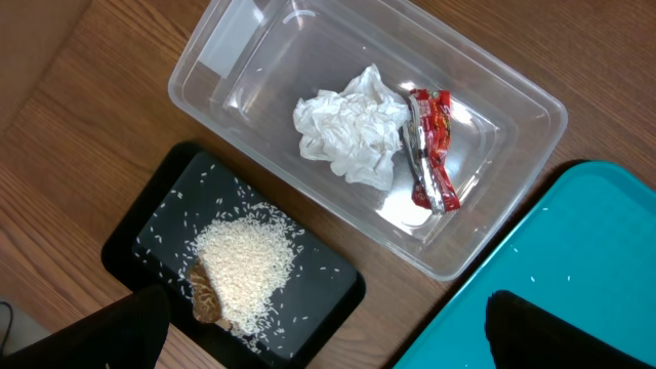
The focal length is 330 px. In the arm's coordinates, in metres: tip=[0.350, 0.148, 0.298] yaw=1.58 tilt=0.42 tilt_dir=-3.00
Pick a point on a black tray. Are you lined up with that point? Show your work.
Black tray: pixel (145, 252)
Going straight down, the gripper lands at: (342, 213)
Gap right in the picture ≈ -0.252 m
Gap up in the picture ≈ -0.067 m
Picture right, in the arm's axes = (cos(yaw), sin(yaw)) = (cos(1.58), sin(1.58)) = (-0.009, 1.000)
Picture up, in the arm's axes = (-sin(yaw), cos(yaw)) = (-1.000, -0.009)
Move = gap right * picture right + gap up * picture up = -0.252 * (-0.009, 1.000) + (-0.067) * (-1.000, -0.009) = (0.069, -0.251) m
Target = tip + move = (0.350, 0.148) + (0.069, -0.251) = (0.419, -0.103) m
Length of the move = sqrt(0.069^2 + (-0.251)^2) = 0.260 m
Lined up (within 0.02 m)? 0.260 >= 0.02, so no
